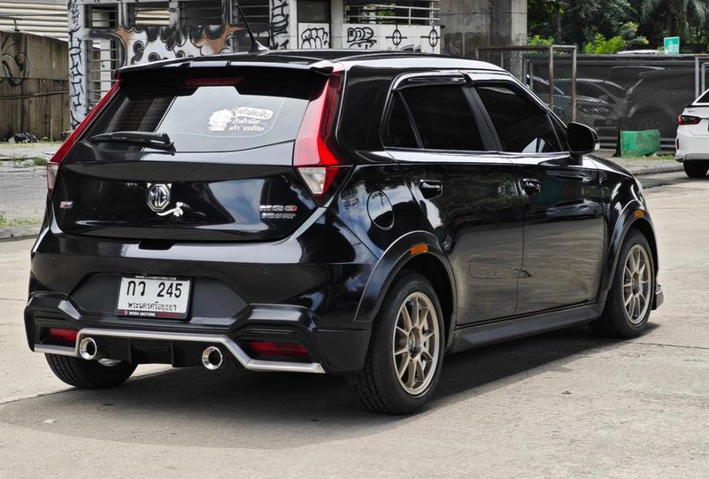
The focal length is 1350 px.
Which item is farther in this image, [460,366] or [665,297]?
[665,297]

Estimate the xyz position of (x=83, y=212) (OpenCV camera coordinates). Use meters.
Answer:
(-1.25, -0.12, 6.21)

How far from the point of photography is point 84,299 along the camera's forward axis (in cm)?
612

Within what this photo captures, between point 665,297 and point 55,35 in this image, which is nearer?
point 665,297

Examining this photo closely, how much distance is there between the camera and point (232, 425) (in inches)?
236

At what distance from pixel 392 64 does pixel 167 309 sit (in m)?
1.65

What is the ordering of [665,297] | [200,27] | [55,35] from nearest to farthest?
[665,297] < [200,27] < [55,35]

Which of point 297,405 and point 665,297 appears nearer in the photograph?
point 297,405

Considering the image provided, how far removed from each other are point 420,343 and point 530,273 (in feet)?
3.63

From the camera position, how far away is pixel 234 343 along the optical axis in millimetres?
5764

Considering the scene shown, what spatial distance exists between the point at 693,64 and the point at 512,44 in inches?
172

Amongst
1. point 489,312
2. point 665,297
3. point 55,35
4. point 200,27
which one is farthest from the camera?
point 55,35

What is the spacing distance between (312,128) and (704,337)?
11.4 feet

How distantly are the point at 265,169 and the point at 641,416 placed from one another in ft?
6.70

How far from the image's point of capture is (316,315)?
5733 mm

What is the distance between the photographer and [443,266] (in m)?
6.36

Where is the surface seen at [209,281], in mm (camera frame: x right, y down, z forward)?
(-629, 180, 5845)

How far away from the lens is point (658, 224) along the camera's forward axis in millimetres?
15588

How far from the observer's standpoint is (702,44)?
2856 inches

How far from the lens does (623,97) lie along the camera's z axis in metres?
29.8

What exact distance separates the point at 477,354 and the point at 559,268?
0.78 metres

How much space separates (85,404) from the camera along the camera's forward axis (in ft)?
21.2

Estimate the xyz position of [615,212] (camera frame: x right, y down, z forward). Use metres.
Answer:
(1.53, -0.16, 7.94)
